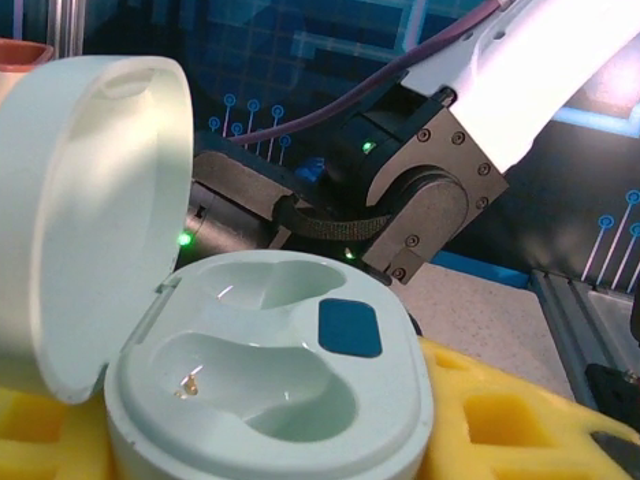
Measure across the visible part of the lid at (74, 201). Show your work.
Actual span ≈ 3.9 cm
Edges: (35, 391), (105, 57)
Span in the image = √((105 − 35)² + (391 − 57)²) = 341 px
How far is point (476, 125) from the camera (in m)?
0.242
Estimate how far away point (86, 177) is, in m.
0.074
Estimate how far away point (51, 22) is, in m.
0.785
